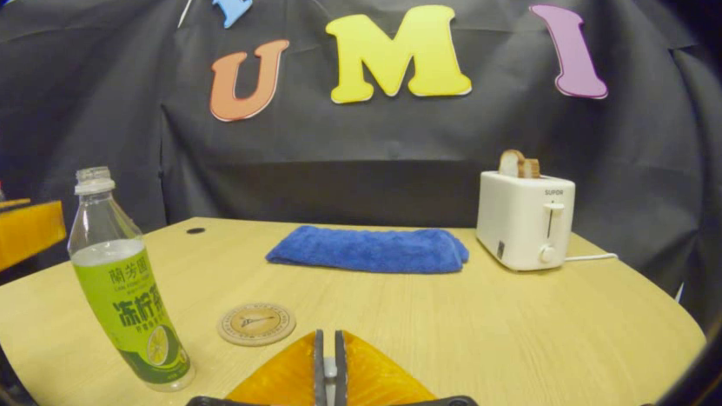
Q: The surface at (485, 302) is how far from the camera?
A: about 33.4 cm
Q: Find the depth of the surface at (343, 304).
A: about 35.1 cm
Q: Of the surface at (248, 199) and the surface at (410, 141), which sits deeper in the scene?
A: the surface at (248, 199)
